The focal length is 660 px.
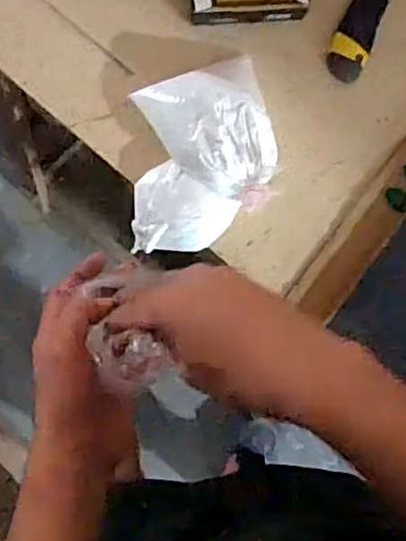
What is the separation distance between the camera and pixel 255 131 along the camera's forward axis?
60.5cm

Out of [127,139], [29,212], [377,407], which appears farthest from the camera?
[29,212]

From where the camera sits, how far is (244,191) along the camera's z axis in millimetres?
606

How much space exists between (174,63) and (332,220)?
227 mm

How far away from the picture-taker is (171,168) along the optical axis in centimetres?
62.7

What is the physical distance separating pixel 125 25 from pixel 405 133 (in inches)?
12.13

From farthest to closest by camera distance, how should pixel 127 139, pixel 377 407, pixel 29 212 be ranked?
pixel 29 212, pixel 127 139, pixel 377 407

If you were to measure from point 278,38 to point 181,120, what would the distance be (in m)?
0.154

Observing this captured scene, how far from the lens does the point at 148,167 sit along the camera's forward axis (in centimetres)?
64.6

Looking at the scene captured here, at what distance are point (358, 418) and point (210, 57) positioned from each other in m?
0.406

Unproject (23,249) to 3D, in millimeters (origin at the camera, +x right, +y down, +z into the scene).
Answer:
(-384, -45, 1386)

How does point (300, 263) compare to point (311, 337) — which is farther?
point (300, 263)

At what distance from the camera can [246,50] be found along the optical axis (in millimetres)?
674

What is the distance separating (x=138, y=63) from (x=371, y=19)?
0.819ft

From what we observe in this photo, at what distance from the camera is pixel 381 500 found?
1.352 feet

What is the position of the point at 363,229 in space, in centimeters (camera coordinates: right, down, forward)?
(16.0, -4.2, 67.1)

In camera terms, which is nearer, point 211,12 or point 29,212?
point 211,12

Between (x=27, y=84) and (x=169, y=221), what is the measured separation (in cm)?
20.4

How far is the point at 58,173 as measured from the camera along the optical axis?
1.382 metres

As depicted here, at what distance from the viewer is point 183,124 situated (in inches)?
24.03

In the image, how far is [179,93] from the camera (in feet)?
2.026

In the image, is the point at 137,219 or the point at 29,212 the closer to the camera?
the point at 137,219

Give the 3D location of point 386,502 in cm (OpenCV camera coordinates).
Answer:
(10.7, 13.5, 41.1)
